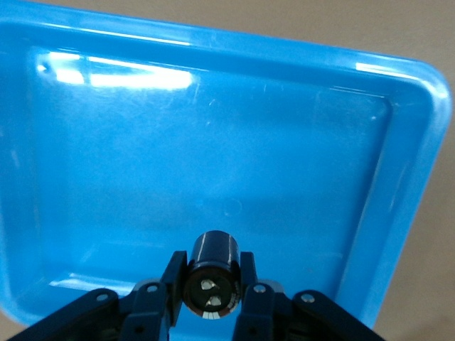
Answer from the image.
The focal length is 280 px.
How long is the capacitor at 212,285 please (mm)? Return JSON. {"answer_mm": 49}
